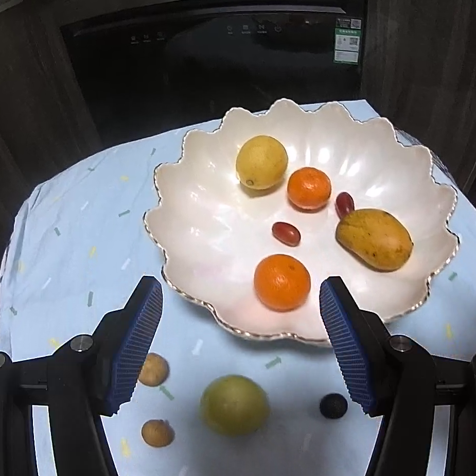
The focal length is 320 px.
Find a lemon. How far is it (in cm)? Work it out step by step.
Position in the image: (261, 162)
Edges: (253, 137), (270, 190)
Size in pixels = sqrt((270 - 253)**2 + (190 - 137)**2) = 56 px
Real size ~ 5.9 cm
Depth = focal length * real size / size in pixels = 320 * 5.9 / 56 = 33.7 cm
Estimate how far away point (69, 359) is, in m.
0.065
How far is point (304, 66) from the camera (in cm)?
51.1
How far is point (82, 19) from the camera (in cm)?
48.4
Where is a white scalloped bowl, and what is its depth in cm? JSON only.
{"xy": [204, 222], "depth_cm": 31.3}
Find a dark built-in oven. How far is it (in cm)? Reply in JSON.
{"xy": [213, 56], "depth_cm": 52.5}
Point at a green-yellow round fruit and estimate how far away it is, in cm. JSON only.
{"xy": [234, 405], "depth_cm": 17.4}
